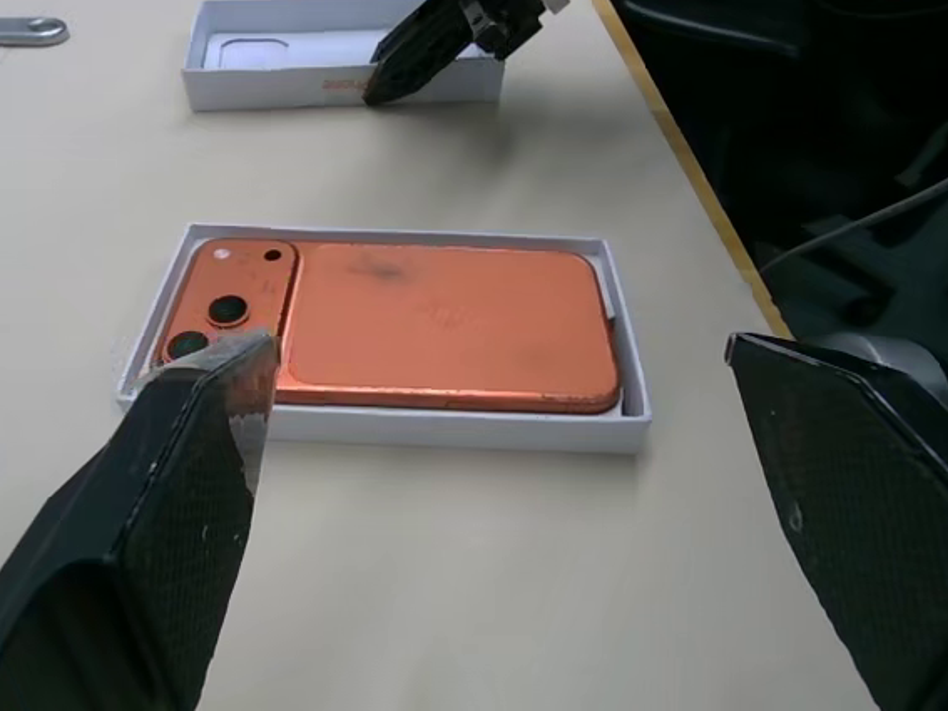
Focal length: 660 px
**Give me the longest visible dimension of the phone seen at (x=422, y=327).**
163 mm

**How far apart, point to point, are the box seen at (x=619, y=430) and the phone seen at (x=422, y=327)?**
77 mm

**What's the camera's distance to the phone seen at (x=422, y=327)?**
240 mm

